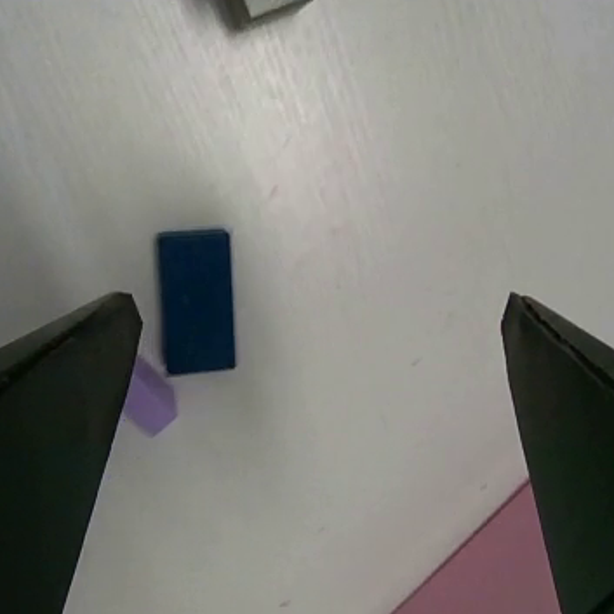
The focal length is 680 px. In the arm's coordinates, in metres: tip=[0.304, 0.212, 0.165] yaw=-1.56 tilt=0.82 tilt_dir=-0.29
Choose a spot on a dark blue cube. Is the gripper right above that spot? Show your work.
Dark blue cube: pixel (195, 258)
Spot straight below the gripper: (231, 235)
Gap right in the image: about -0.015 m
Gap up in the image: about -0.009 m
Image right, in the arm's axes = (cos(yaw), sin(yaw)) = (cos(-1.56), sin(-1.56)) = (0.011, -1.000)
Image up, in the arm's axes = (-sin(yaw), cos(yaw)) = (1.000, 0.011)
Move = gap right * image right + gap up * image up = -0.015 * (0.011, -1.000) + (-0.009) * (1.000, 0.011) = (-0.009, 0.015) m
Goal = tip + move = (0.304, 0.212) + (-0.009, 0.015) = (0.295, 0.227) m
Distance to move = sqrt((-0.009)^2 + 0.015^2) = 0.017 m
Lined up (within 0.02 m)? 0.017 < 0.02, so yes
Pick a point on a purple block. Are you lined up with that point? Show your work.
Purple block: pixel (148, 406)
Spot straight below the gripper: (231, 235)
Gap right in the image: about -0.036 m
Gap up in the image: about -0.065 m
Image right, in the arm's axes = (cos(yaw), sin(yaw)) = (cos(-1.56), sin(-1.56)) = (0.011, -1.000)
Image up, in the arm's axes = (-sin(yaw), cos(yaw)) = (1.000, 0.011)
Move = gap right * image right + gap up * image up = -0.036 * (0.011, -1.000) + (-0.065) * (1.000, 0.011) = (-0.065, 0.035) m
Goal = tip + move = (0.304, 0.212) + (-0.065, 0.035) = (0.239, 0.247) m
Distance to move = sqrt((-0.065)^2 + 0.035^2) = 0.074 m
Lined up (within 0.02 m)? 0.074 >= 0.02, so no
